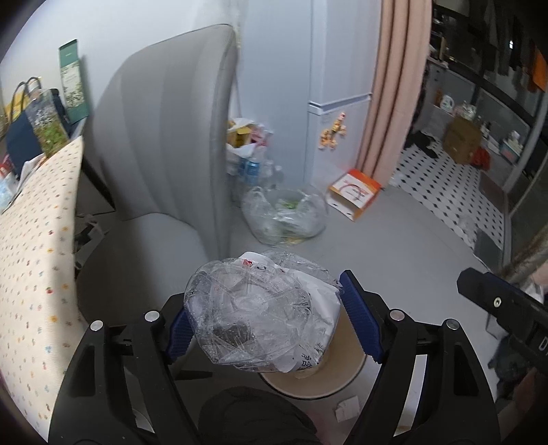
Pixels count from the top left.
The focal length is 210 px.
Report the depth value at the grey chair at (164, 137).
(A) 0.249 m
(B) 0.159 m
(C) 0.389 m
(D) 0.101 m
C
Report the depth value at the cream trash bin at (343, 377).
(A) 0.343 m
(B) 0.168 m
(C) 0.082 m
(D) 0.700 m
A
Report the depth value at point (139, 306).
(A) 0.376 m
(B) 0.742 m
A
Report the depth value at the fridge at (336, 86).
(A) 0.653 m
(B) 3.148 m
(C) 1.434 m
A
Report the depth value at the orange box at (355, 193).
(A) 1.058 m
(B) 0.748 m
A
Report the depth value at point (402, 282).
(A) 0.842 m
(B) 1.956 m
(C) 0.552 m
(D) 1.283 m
A
